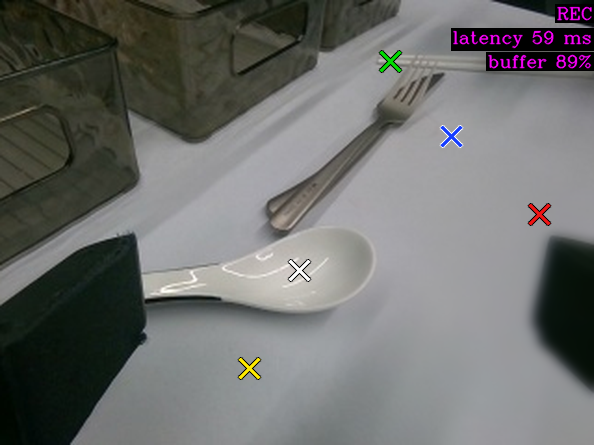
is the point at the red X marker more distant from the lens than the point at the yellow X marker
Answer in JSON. {"value": true}
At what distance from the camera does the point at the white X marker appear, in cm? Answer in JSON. {"value_cm": 19.5}
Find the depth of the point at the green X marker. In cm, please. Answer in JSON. {"value_cm": 35.8}
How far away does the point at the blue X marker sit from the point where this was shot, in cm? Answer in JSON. {"value_cm": 28.8}
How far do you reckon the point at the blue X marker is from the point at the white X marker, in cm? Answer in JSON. {"value_cm": 16.8}
